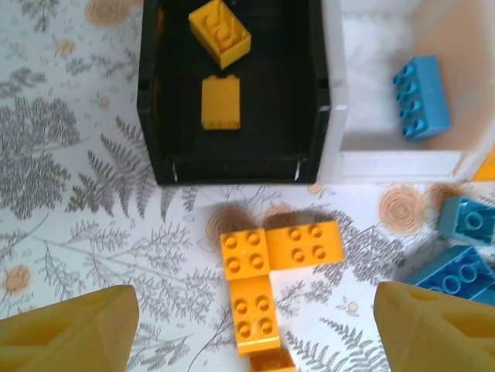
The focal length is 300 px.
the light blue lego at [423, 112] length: 6.7 cm.
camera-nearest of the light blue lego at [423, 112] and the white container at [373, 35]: The light blue lego.
